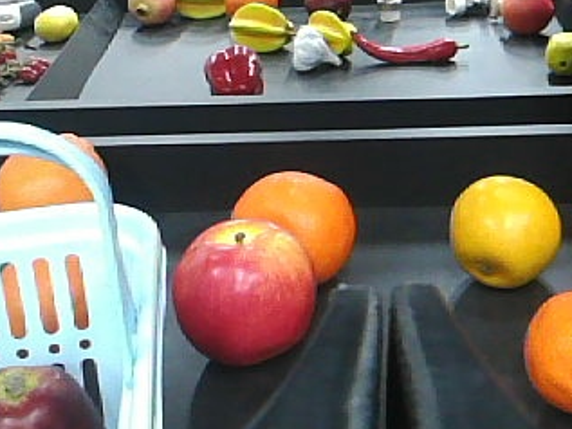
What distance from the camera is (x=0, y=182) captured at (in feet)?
2.60

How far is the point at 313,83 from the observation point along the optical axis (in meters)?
1.19

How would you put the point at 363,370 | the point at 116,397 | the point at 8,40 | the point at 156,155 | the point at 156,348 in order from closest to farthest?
the point at 363,370 < the point at 156,348 < the point at 116,397 < the point at 156,155 < the point at 8,40

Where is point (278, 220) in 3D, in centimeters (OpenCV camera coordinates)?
(-0.6, 0.5, 67.5)

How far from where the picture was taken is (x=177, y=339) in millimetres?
664

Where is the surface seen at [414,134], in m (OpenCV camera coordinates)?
(0.117, -0.073, 0.813)

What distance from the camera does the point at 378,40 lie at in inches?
53.16

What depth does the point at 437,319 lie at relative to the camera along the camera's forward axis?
0.347 ft

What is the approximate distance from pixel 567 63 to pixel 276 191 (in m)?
0.60

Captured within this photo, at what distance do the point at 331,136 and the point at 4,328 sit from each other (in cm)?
38.1

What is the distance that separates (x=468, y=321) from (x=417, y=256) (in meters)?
0.11

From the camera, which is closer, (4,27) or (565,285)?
(565,285)

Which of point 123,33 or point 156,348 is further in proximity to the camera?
point 123,33

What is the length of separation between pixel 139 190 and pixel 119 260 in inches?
18.47

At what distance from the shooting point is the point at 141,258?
46.2 cm

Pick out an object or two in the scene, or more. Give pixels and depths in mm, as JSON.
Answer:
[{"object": "pale blue basket", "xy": [24, 285], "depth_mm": 515}]

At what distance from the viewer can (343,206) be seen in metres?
0.70

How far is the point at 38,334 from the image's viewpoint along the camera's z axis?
526mm
